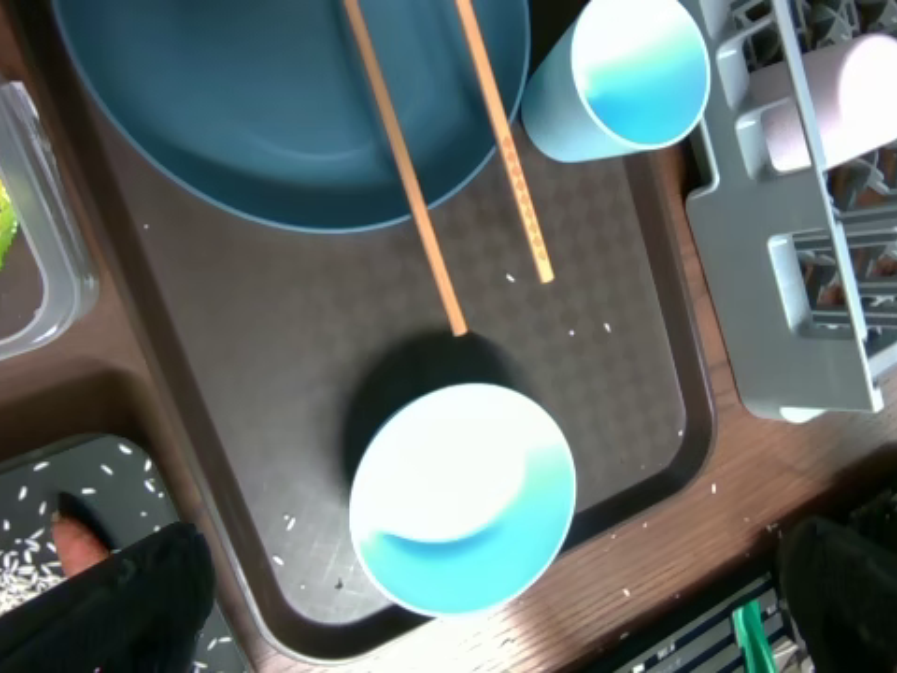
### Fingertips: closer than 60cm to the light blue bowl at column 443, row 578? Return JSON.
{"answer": true}

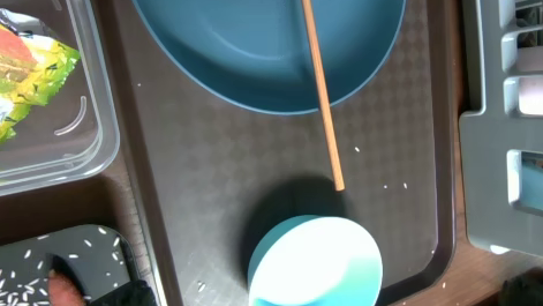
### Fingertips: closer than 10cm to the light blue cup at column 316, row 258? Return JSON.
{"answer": false}

